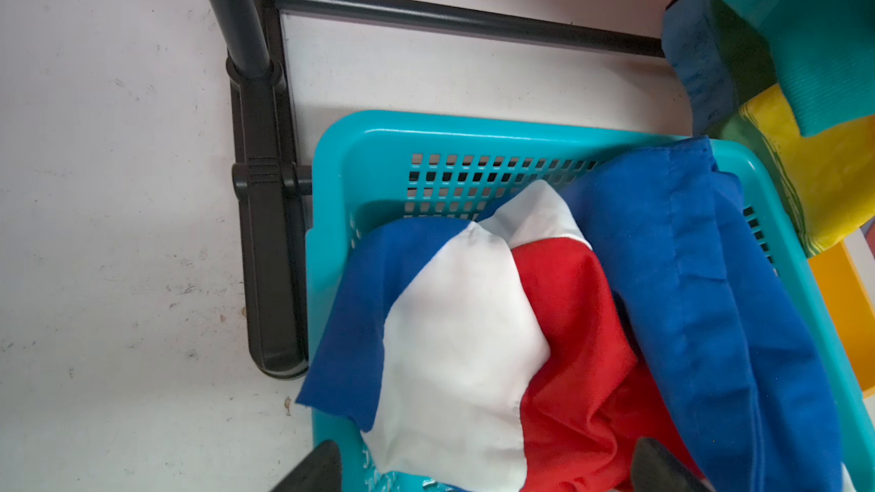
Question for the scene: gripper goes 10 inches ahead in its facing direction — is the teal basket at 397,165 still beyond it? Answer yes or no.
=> No.
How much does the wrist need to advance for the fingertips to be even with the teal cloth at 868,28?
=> Estimated 13.4 centimeters.
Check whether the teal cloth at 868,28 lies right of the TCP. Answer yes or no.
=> Yes.
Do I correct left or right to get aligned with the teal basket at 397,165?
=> It's left for the teal basket at 397,165.
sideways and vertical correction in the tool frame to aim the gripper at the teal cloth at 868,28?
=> Move the gripper 18.3 centimeters right and 10.8 centimeters up.
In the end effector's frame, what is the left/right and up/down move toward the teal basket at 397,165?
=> Go 5.3 centimeters left and 4.5 centimeters up.
